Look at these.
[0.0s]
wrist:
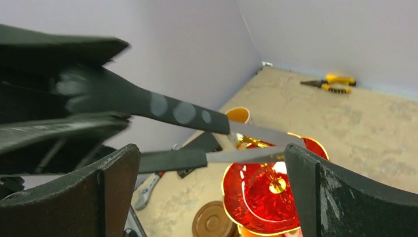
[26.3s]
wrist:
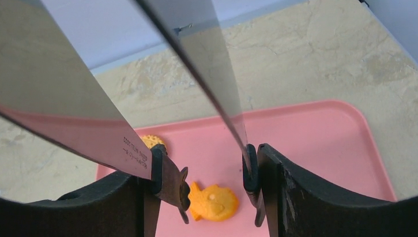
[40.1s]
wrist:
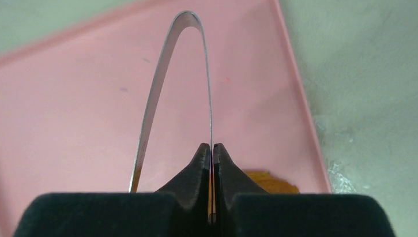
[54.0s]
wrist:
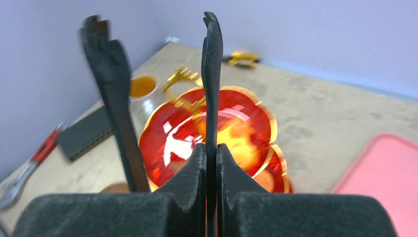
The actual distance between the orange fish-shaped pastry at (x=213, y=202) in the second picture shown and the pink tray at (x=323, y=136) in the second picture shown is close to 137 mm.
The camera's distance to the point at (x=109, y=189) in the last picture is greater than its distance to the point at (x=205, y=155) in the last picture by 391 mm.
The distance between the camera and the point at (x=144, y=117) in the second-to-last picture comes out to 217 mm.
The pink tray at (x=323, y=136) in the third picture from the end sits 267 mm from the camera.
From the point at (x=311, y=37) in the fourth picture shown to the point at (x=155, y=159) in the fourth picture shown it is 528 mm.
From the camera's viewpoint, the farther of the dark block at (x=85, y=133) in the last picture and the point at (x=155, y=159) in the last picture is the dark block at (x=85, y=133) in the last picture.
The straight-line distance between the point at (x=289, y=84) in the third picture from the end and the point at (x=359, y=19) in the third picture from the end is 140 mm.
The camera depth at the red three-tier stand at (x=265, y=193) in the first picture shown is 350 mm.
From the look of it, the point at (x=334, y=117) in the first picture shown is 663 mm from the camera.
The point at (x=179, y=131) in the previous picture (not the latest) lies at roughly 211 mm from the camera.
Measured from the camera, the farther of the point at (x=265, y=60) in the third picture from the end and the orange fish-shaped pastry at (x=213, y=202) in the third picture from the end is the point at (x=265, y=60) in the third picture from the end.
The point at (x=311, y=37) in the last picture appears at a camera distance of 629 mm.
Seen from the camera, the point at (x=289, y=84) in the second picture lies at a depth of 309 mm.
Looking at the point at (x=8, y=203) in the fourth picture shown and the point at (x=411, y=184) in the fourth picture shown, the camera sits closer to the point at (x=411, y=184) in the fourth picture shown.
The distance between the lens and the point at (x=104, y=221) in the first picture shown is 103 mm.
